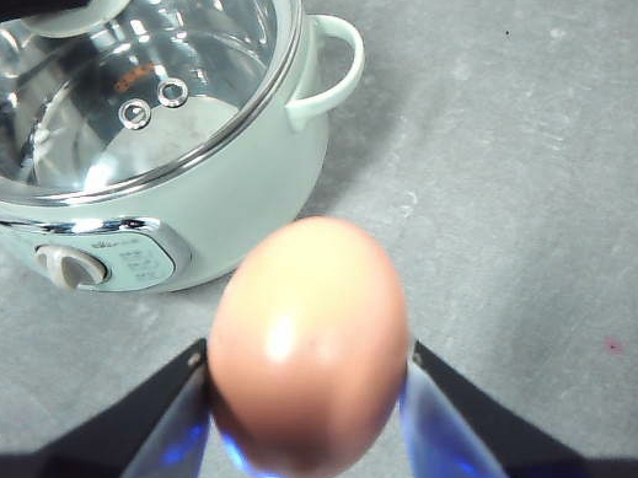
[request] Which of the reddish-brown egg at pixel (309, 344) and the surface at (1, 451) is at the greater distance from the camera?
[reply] the surface at (1, 451)
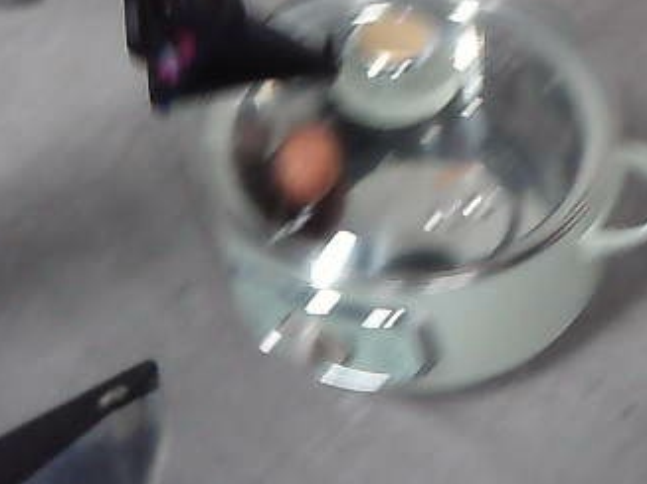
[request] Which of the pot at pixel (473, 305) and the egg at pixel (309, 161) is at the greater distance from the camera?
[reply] the egg
